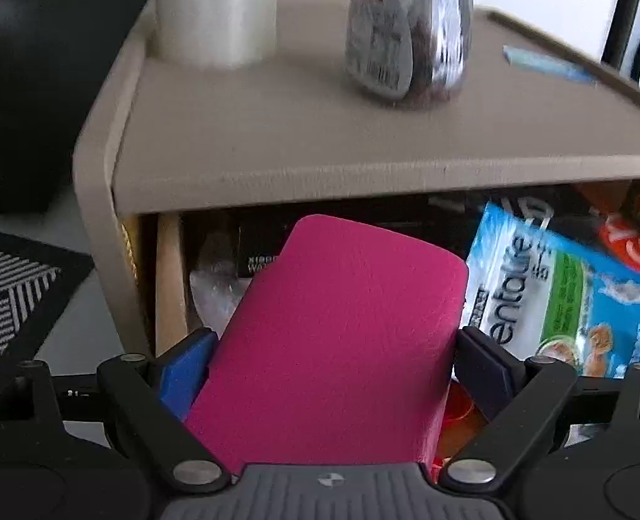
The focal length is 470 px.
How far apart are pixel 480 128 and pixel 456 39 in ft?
0.175

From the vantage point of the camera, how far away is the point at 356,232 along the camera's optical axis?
0.517 ft

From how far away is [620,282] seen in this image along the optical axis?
21.2 cm

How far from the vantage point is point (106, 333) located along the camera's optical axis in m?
0.663

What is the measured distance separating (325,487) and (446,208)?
0.765 feet

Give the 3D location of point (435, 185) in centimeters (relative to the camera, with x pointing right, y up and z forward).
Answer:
(5.6, 3.6, 22.3)

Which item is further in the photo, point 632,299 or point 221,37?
point 221,37

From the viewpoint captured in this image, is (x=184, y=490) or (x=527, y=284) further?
(x=527, y=284)

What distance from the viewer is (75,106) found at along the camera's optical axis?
75.4 cm

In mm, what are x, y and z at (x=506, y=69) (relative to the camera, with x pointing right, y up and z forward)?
(158, 159, 352)

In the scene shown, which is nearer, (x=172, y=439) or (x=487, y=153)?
(x=172, y=439)

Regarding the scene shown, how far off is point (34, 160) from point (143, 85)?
2.040ft

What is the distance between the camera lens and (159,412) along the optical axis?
78 millimetres

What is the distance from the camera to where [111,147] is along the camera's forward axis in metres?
0.191

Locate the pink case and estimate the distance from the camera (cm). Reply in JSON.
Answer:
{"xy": [334, 341], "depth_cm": 12.7}

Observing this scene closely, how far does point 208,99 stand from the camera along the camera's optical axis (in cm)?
25.5

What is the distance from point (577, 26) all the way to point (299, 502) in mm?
1128

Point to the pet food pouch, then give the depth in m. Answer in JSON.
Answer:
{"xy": [593, 303], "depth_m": 0.200}

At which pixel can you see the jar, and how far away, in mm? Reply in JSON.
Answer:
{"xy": [406, 14], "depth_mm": 224}

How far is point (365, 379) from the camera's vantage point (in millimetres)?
121
